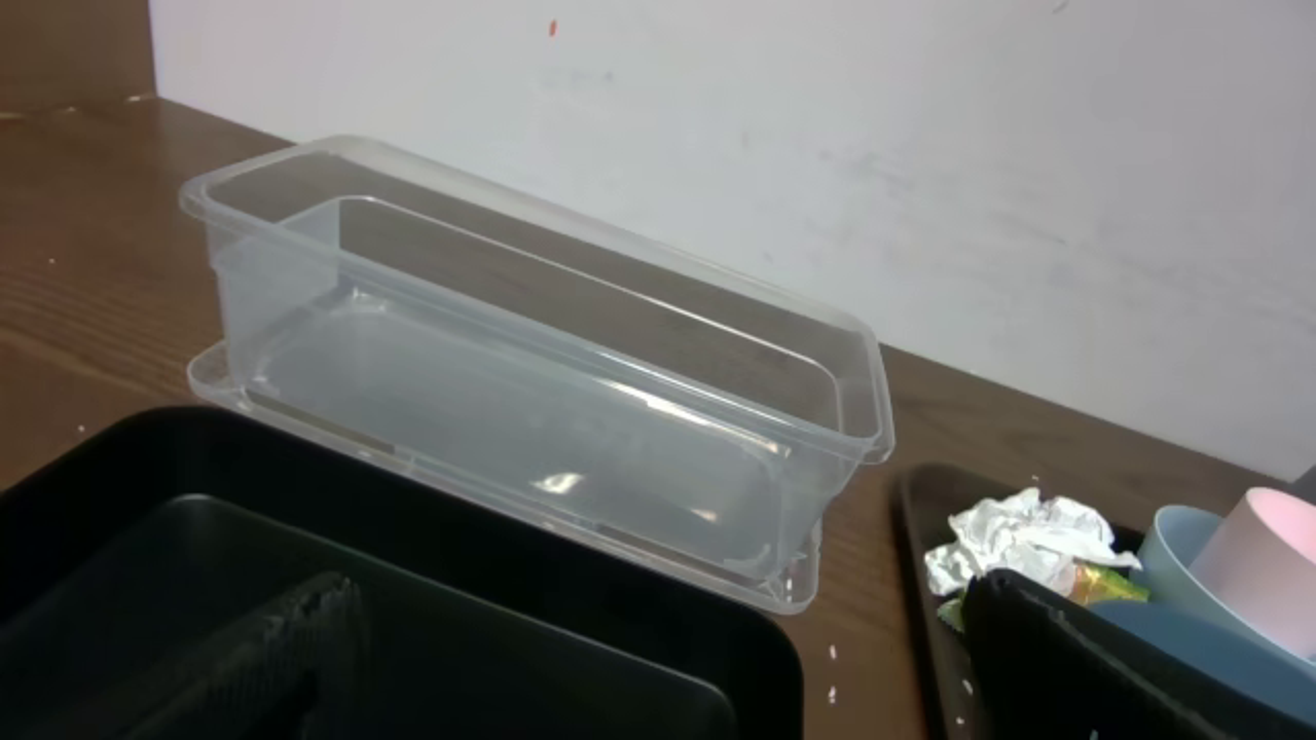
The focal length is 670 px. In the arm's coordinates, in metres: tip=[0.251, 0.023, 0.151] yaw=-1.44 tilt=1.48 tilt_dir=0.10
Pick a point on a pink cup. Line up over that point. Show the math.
Pink cup: at (1282, 566)
Spot straight below the gripper: below the picture
Gap right in the picture ≈ 0.356 m
Gap up in the picture ≈ 0.170 m
Picture right, in the arm's axes = (cos(yaw), sin(yaw)) = (cos(-1.44), sin(-1.44)) = (0.130, -0.991)
Picture up, in the arm's axes = (-sin(yaw), cos(yaw)) = (0.991, 0.130)
Move = gap right · picture right + gap up · picture up = 0.356 · (0.130, -0.991) + 0.170 · (0.991, 0.130) = (0.215, -0.331) m
Goal = tip + move = (0.251, 0.023) + (0.215, -0.331) = (0.466, -0.308) m
Length of the move = √(0.215² + (-0.331)²) = 0.395 m
Lined up before moving (within 0.02 m)? 0.395 ≥ 0.02, so no
